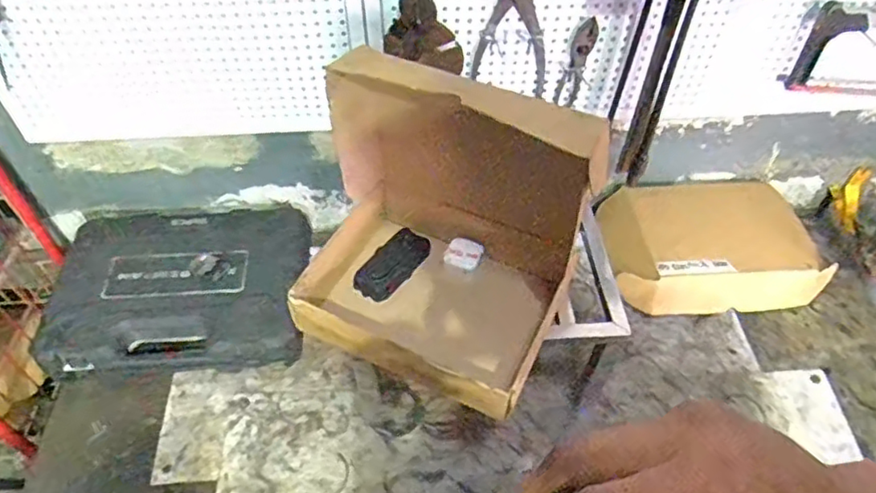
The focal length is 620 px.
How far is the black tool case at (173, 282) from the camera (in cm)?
99.4
